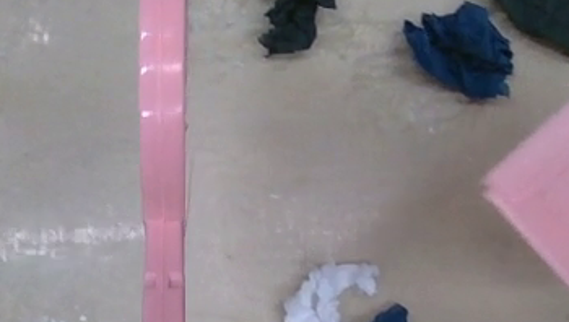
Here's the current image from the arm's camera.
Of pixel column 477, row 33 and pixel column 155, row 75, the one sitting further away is pixel column 477, row 33.
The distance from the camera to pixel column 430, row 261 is 37 cm.
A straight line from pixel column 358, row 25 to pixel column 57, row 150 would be 18 cm long.
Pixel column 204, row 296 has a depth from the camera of 36 cm.
